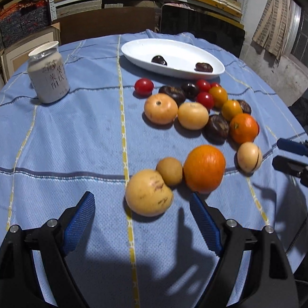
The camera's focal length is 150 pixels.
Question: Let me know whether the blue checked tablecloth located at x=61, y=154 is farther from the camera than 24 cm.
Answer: no

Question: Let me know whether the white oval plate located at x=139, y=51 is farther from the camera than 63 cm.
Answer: no

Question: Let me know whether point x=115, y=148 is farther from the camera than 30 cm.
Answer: no

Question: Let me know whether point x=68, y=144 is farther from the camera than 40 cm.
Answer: no

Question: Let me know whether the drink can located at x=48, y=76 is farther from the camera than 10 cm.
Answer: yes

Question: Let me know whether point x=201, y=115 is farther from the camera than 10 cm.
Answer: yes

